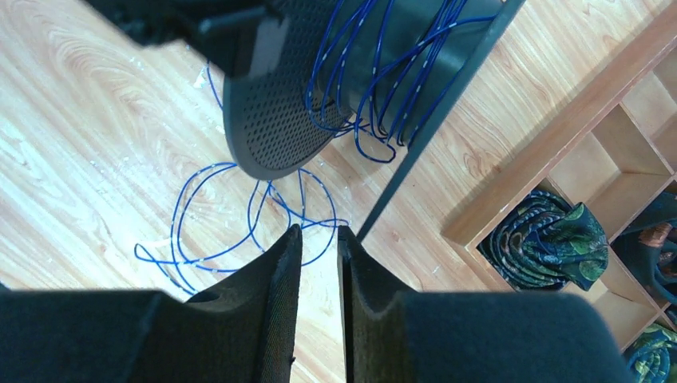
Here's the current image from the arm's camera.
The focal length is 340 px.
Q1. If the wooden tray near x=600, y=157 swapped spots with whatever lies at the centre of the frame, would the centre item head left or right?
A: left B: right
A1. B: right

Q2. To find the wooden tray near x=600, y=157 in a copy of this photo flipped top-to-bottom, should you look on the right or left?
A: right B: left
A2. A: right

